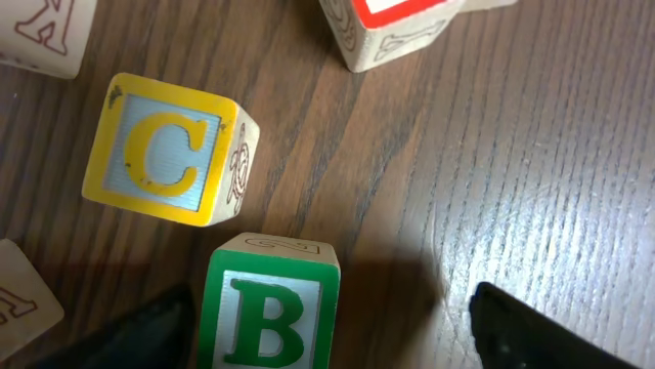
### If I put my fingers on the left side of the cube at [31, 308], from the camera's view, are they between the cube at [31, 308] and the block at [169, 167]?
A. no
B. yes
A

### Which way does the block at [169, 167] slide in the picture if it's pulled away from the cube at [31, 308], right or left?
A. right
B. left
A

